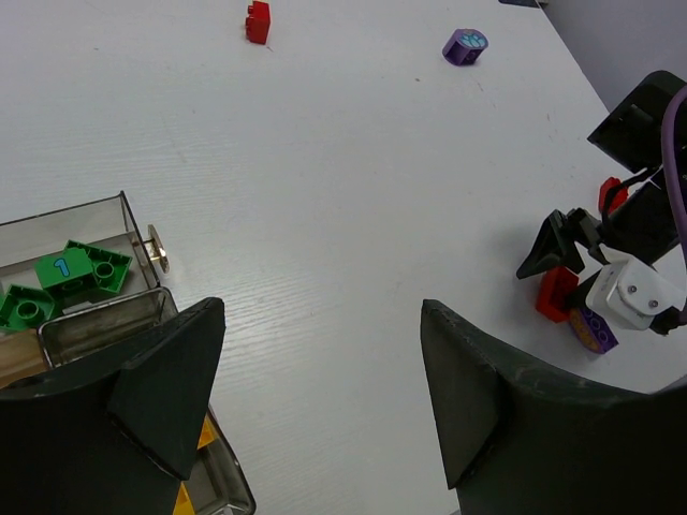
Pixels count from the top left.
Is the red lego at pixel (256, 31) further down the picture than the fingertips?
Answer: No.
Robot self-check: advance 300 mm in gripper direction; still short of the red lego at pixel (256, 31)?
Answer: Yes.
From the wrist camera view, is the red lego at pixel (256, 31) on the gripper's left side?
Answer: Yes.
